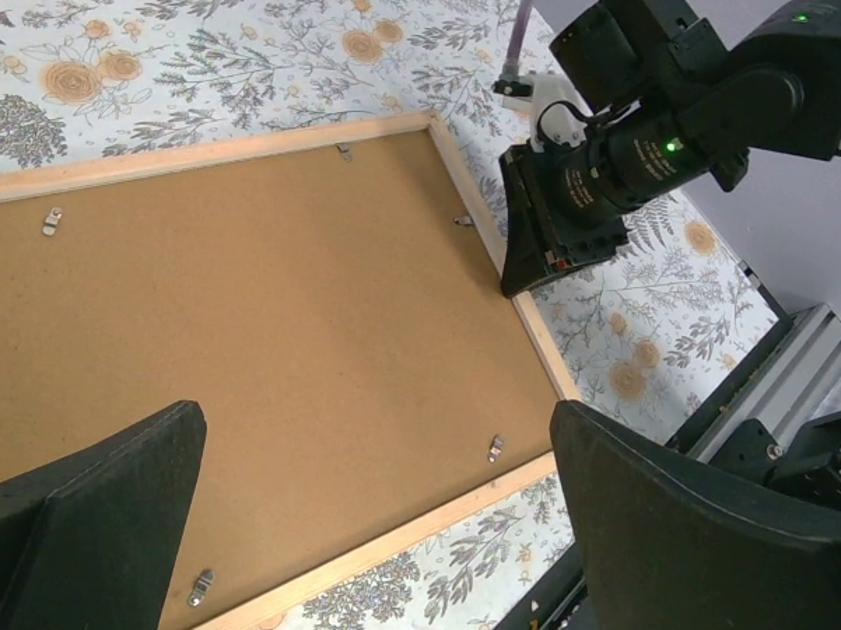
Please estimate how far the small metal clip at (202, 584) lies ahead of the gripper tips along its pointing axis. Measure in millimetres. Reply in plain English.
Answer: In the pointing direction, the distance still to close between the jaws and the small metal clip at (202, 584) is 36 mm.
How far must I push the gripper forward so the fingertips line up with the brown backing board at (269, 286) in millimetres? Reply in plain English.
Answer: The axial distance from the jaws to the brown backing board is 238 mm.
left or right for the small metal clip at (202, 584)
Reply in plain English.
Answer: To bring the tool in line with the small metal clip at (202, 584), nudge it left.
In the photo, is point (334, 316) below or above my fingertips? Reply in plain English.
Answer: Point (334, 316) appears above the fingertips in the photo.
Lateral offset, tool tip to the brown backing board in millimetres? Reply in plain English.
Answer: The side-to-side move that centers the gripper on the brown backing board is 89 mm left.
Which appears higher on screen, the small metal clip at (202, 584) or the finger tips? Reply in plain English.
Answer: The finger tips are higher in the shot.
